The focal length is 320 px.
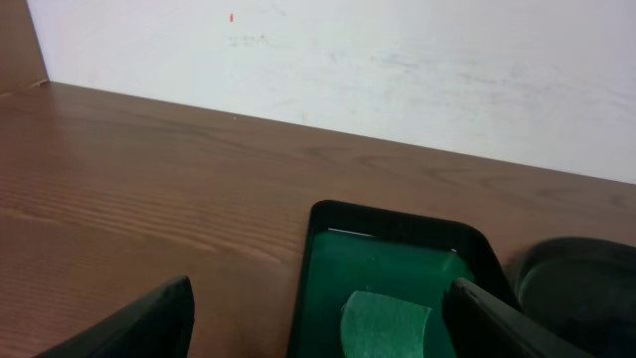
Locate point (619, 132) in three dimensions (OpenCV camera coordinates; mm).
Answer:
(544, -85, 580)

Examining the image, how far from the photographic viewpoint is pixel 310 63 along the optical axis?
0.56 meters

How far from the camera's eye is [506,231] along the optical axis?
0.42 metres

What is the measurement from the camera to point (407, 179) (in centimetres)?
50.1

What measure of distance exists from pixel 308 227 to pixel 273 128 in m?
0.30

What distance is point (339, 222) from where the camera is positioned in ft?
1.18

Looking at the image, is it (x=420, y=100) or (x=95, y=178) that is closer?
(x=95, y=178)

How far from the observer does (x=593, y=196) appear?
55.4 cm

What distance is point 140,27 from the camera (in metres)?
0.55

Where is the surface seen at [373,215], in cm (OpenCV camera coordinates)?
(5.8, 3.9, 35.3)

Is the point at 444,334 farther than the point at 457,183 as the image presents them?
No

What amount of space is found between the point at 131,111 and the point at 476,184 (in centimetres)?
59.7

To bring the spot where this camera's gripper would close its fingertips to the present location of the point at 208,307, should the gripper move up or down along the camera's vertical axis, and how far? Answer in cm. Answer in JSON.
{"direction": "down", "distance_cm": 7.3}

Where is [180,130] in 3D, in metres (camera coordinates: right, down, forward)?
(-0.228, -0.079, 0.525)

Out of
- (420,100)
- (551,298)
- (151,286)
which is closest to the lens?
(151,286)

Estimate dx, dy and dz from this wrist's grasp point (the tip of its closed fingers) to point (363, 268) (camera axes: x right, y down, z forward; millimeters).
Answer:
(44, 56, 230)

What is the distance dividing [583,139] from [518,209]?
25.4 centimetres

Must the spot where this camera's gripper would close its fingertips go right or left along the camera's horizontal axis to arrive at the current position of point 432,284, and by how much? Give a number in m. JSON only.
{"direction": "right", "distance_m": 0.114}

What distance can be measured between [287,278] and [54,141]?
0.39 meters

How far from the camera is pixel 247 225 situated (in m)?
0.36

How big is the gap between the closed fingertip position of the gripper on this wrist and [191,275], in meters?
0.23

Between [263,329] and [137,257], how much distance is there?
0.460 feet

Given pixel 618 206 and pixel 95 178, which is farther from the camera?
pixel 618 206

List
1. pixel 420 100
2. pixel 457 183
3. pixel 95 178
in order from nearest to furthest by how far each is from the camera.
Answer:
pixel 95 178, pixel 457 183, pixel 420 100

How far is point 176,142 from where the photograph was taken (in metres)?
0.49

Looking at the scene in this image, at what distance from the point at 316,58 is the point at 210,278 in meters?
0.40

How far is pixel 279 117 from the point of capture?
0.61 meters
